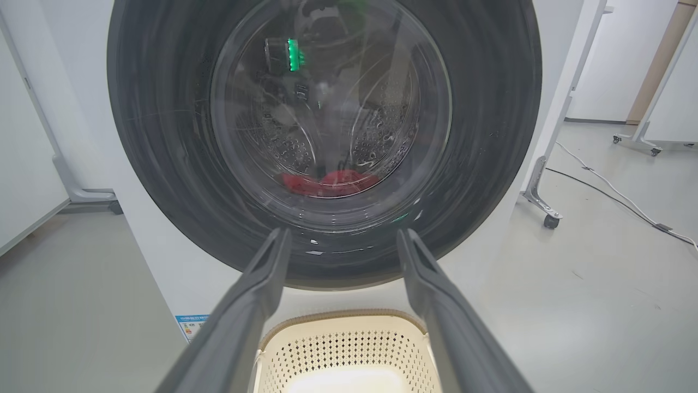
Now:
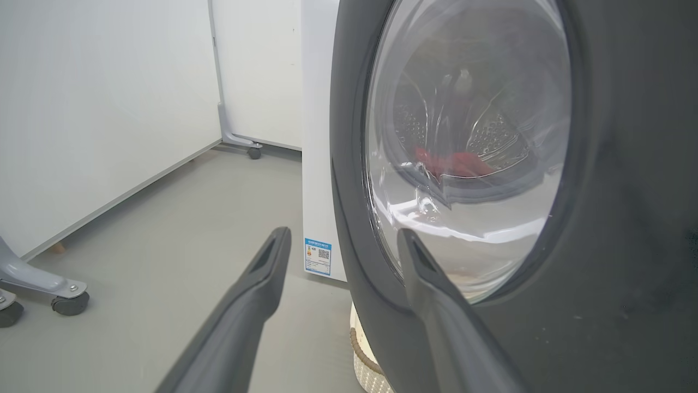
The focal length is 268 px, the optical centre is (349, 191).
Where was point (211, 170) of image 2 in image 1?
[59, 242]
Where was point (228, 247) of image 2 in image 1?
[86, 348]
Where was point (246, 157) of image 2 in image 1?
[108, 214]
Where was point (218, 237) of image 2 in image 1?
[71, 337]
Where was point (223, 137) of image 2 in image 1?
[71, 197]
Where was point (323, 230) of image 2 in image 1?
[195, 302]
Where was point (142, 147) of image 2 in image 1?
out of view
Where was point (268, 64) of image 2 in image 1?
hidden
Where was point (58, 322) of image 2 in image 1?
out of view
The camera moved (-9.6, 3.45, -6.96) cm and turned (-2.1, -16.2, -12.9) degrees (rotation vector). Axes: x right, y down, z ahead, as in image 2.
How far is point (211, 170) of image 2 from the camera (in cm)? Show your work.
Same point in image 1: (59, 242)
Lens distortion: too large to triangulate
Depth ≈ 105.9 cm
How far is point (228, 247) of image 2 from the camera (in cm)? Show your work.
Same point in image 1: (86, 348)
Lens distortion: too large to triangulate
Depth ≈ 72.4 cm
